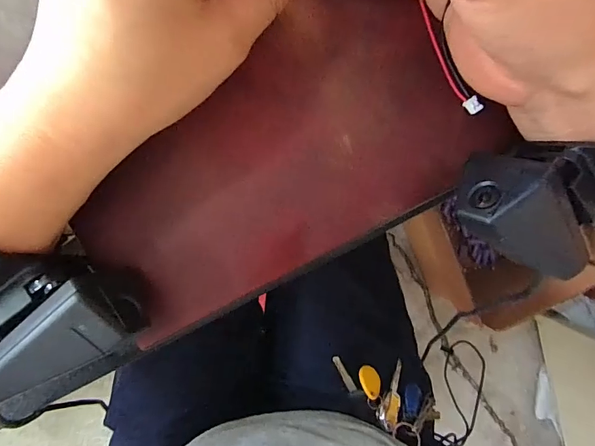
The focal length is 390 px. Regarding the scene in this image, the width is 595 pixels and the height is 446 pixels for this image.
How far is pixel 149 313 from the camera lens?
0.174 meters

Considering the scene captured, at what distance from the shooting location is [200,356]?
0.403m

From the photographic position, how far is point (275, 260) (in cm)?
18.4

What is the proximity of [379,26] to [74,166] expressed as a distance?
0.455 ft

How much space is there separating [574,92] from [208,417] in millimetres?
397

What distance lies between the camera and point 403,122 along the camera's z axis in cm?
18.0

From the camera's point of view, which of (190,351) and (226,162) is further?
(190,351)

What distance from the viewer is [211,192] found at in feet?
0.598

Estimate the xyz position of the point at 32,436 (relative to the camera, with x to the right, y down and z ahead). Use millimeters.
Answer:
(-735, 593, 1114)

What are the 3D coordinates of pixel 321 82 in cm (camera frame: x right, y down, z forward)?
(1.1, -6.4, 17.5)

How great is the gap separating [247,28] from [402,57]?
7.9 cm

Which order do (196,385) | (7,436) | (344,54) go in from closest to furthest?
(344,54), (196,385), (7,436)

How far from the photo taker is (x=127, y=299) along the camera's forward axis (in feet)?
0.561

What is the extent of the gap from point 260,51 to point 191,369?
0.330m

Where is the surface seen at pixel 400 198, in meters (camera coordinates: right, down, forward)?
(0.047, -0.011, 0.179)

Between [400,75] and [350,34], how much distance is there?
0.029 meters

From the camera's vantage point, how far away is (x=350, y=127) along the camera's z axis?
0.583ft

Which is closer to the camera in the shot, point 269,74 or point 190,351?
point 269,74

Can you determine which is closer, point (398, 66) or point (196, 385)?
point (398, 66)

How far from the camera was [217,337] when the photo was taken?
0.409 metres

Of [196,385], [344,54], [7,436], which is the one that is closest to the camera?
[344,54]

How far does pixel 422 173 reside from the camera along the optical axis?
0.589ft

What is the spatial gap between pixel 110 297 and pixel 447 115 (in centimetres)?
16.9
